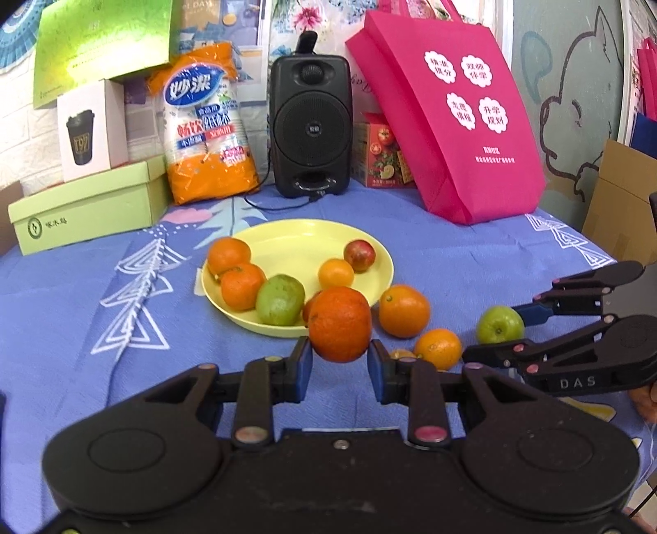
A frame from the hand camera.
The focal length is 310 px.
The estimated depth of point column 308, row 92 from the camera is 39 cm.
Comparing point column 465, row 92 with point column 109, row 274, the object at greater depth is point column 465, row 92.
distance from point column 217, row 76 to point column 308, row 92 is roughly 15 cm
The picture puts point column 103, row 366 at a depth of 17 cm.
In the depth comparison of point column 373, row 261 and point column 456, row 42, the closer one is point column 373, row 261.
The estimated distance from point column 465, row 92 to point column 103, row 366 is 62 cm.
